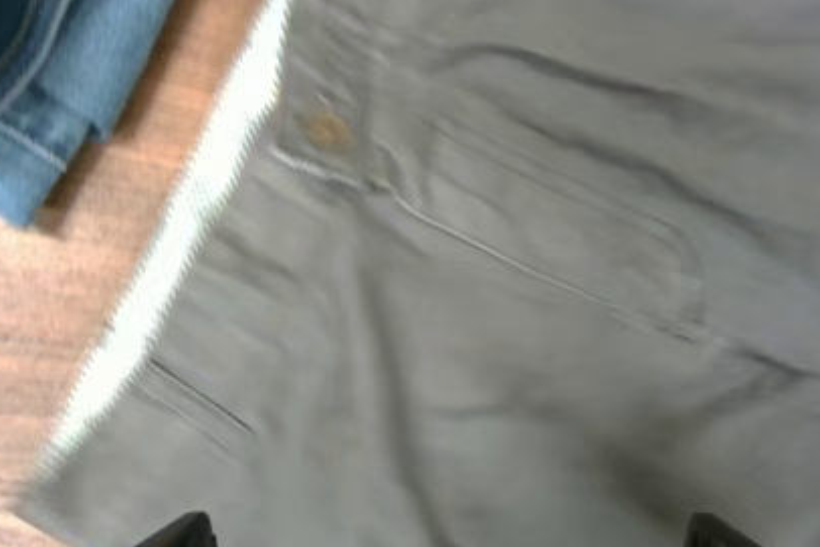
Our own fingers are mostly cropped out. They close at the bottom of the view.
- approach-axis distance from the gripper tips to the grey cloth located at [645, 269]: 21.3 cm
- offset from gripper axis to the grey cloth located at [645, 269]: Right 8.9 cm / down 4.4 cm
